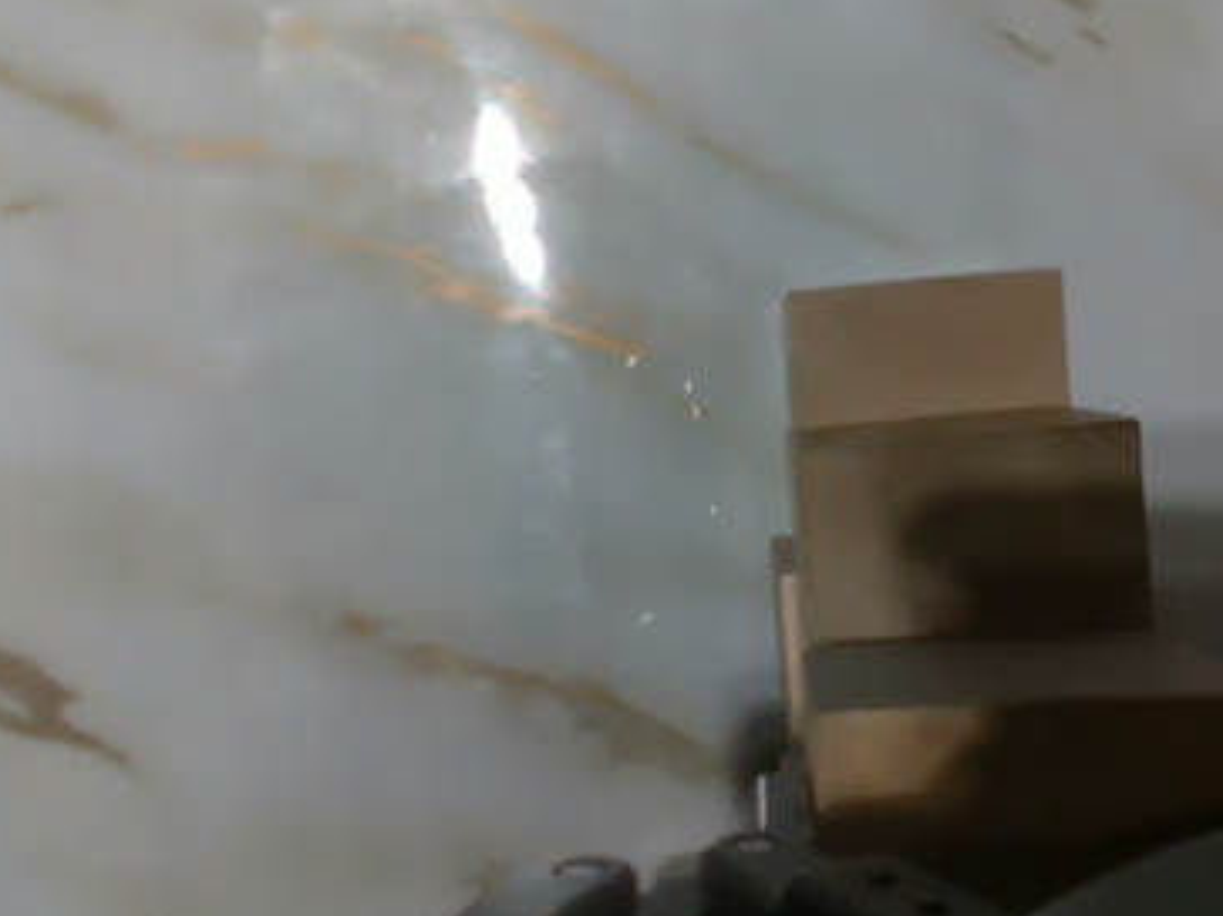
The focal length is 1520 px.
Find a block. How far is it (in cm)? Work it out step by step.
Location: (928, 348)
Opposite edges: (785, 362), (1067, 335)
Span in the image = √((1067 - 785)² + (362 - 335)²) = 283 px
Real span ≈ 5.8 cm
Depth = focal length · real span / span in the image = 1520 · 5.8 / 283 = 31.2 cm
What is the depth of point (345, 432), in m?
0.37
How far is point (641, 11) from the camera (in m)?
0.37
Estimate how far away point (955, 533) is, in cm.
24.4
